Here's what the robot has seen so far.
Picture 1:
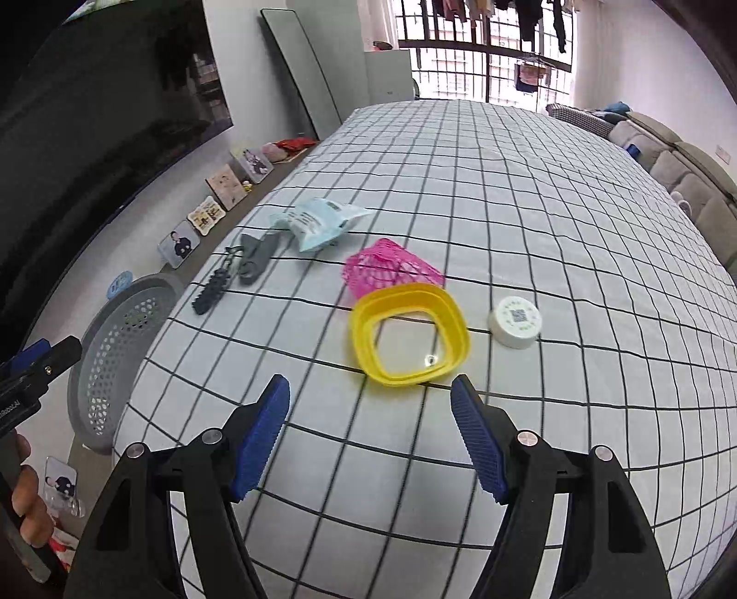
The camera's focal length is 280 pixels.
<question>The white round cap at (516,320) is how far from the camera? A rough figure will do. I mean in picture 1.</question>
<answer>0.18 metres</answer>
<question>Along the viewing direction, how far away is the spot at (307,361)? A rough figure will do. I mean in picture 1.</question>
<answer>0.19 metres</answer>
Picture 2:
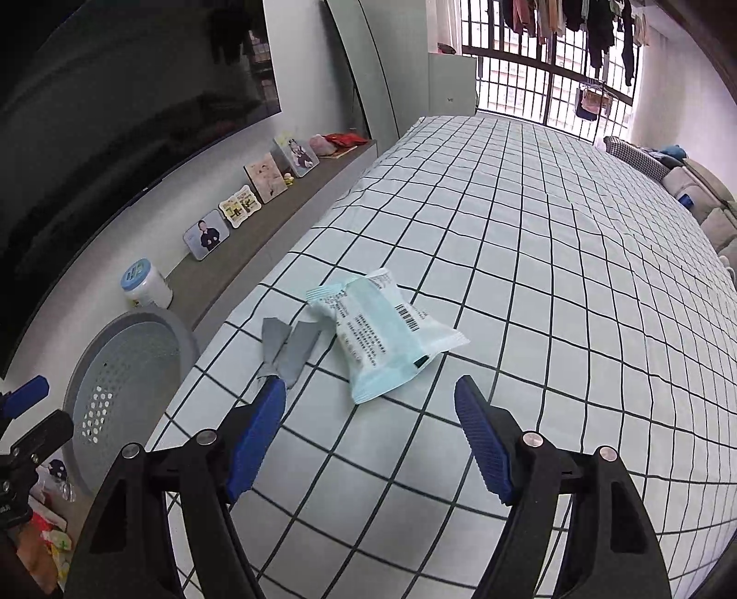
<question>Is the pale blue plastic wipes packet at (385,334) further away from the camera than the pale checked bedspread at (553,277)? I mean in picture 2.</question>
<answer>no</answer>
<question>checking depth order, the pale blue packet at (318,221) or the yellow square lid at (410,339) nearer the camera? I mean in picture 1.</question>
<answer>the yellow square lid</answer>
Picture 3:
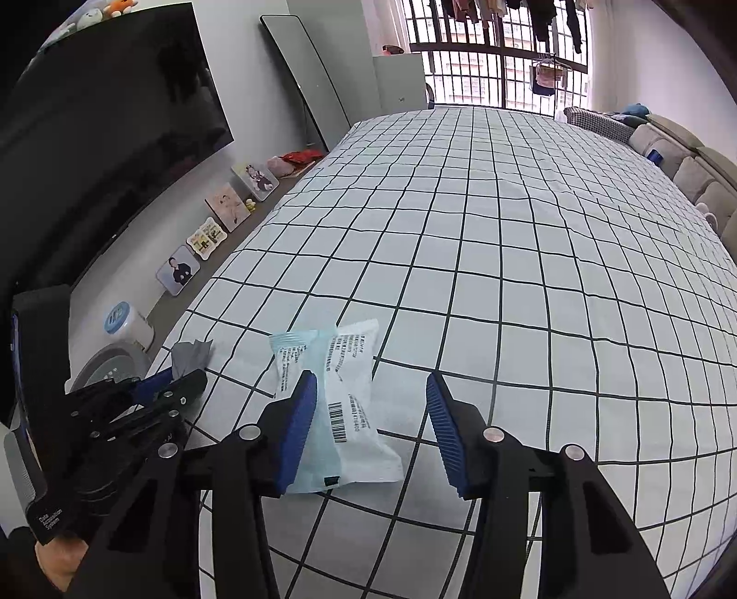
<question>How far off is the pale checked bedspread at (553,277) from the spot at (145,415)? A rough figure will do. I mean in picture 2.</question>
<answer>0.60 metres</answer>
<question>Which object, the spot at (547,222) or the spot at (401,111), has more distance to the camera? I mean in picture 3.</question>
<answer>the spot at (401,111)</answer>
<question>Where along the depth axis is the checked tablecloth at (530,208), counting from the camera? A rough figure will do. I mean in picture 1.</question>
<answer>0.28 metres</answer>
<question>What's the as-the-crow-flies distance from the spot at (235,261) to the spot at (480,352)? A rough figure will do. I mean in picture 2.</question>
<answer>0.87 metres</answer>
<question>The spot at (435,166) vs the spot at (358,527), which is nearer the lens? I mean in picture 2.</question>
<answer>the spot at (358,527)</answer>
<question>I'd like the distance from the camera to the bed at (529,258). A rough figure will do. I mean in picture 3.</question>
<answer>0.22 metres</answer>
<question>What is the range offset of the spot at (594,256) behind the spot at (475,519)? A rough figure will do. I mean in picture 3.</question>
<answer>0.10 metres</answer>
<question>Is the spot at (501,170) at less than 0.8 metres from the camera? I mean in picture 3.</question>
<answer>yes</answer>
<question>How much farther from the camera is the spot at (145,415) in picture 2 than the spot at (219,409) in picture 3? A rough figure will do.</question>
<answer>0.16 metres</answer>
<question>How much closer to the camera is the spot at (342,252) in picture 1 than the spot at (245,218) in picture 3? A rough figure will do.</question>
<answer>0.88 metres</answer>
